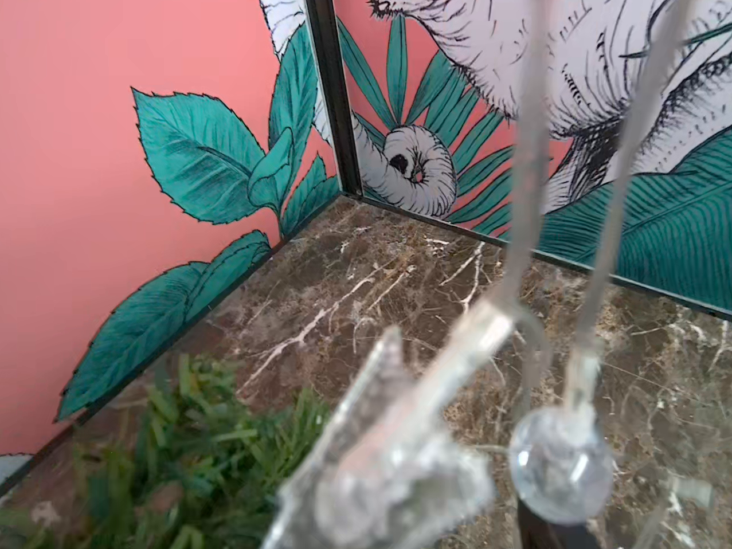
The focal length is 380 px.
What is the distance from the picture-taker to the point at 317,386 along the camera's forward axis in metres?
0.486

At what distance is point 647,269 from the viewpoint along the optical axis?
534 millimetres

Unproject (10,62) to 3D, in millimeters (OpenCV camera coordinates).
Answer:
(-316, -181, 402)

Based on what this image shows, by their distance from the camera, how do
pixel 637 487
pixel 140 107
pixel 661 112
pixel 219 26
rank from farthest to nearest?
pixel 219 26 > pixel 140 107 > pixel 661 112 > pixel 637 487

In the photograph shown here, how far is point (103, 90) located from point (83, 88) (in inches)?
0.71

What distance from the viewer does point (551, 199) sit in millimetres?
568

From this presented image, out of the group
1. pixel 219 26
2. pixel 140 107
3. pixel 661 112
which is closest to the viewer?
pixel 661 112

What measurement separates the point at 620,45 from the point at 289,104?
487 millimetres

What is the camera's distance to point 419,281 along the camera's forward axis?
22.70 inches

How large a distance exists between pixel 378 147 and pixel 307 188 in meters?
0.150

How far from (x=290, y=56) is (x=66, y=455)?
56.2 centimetres

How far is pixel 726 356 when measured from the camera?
407 millimetres

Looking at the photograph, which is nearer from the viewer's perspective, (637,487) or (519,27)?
(637,487)

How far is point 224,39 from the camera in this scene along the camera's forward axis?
0.542 m

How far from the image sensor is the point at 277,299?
1.963ft

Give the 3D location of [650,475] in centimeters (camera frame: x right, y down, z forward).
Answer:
(28.3, 18.8, 34.7)

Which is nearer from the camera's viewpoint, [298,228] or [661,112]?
[661,112]

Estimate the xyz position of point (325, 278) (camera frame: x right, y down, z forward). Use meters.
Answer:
(-0.058, 0.004, 0.613)

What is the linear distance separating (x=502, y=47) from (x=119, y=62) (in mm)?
451

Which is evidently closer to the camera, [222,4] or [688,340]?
[688,340]

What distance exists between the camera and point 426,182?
713 millimetres

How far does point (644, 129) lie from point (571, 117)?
0.090 meters

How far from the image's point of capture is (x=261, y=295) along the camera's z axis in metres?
0.609
